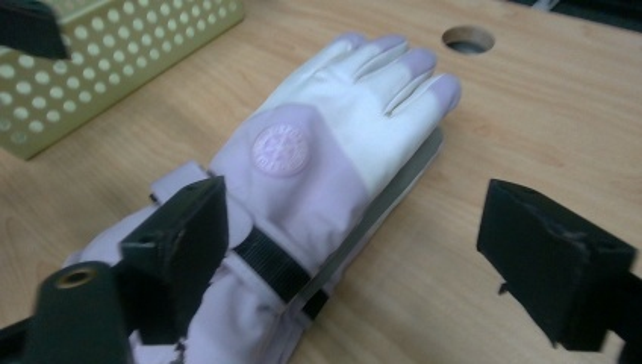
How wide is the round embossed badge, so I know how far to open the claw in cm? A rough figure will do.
3 centimeters
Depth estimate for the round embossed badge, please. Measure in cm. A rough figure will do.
16 centimeters
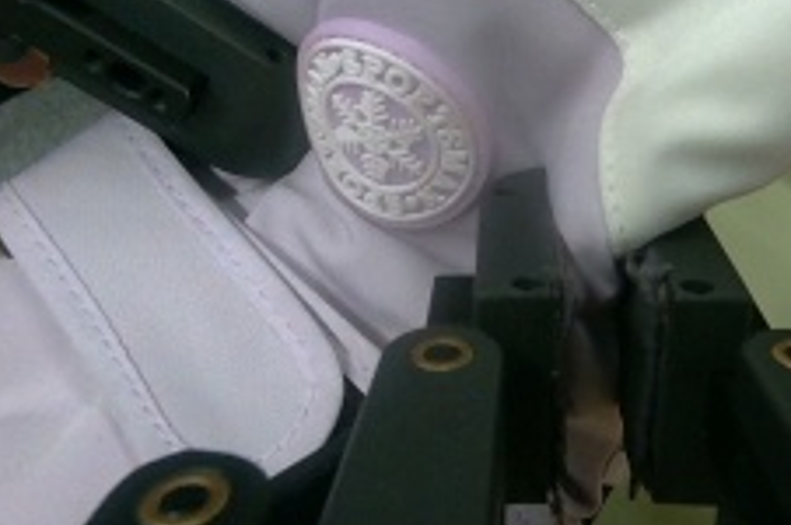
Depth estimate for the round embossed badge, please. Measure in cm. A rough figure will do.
9 centimeters
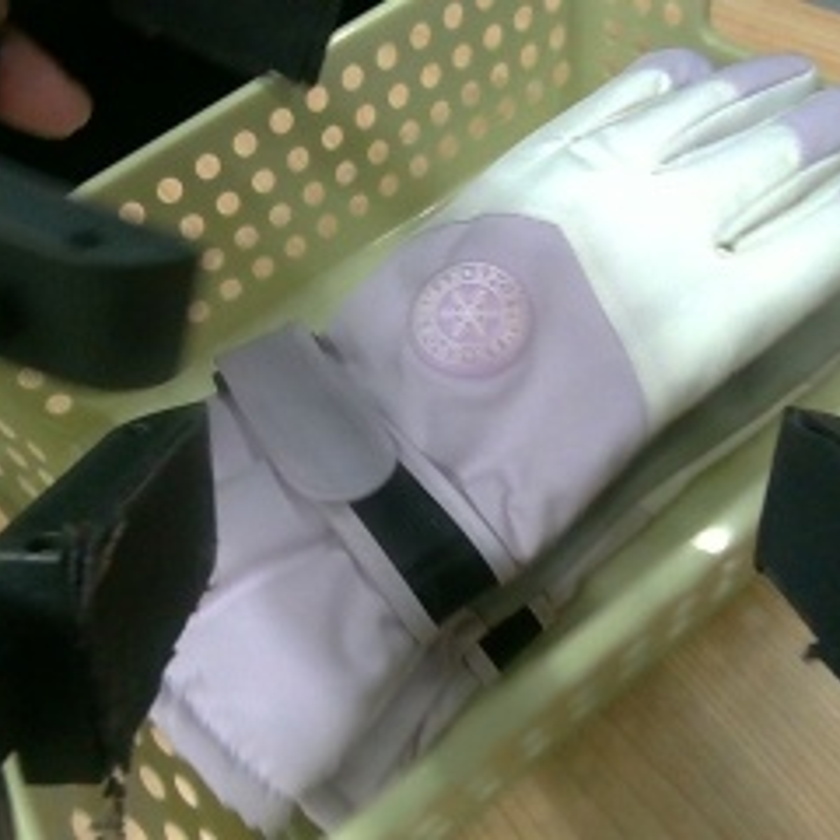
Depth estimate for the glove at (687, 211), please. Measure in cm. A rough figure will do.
19 centimeters
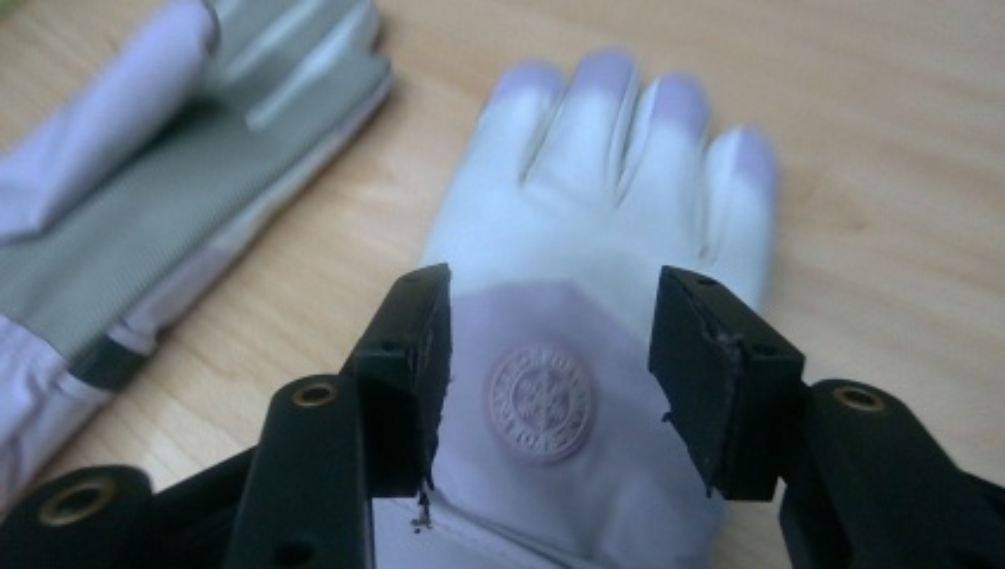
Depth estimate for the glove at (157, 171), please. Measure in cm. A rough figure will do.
18 centimeters
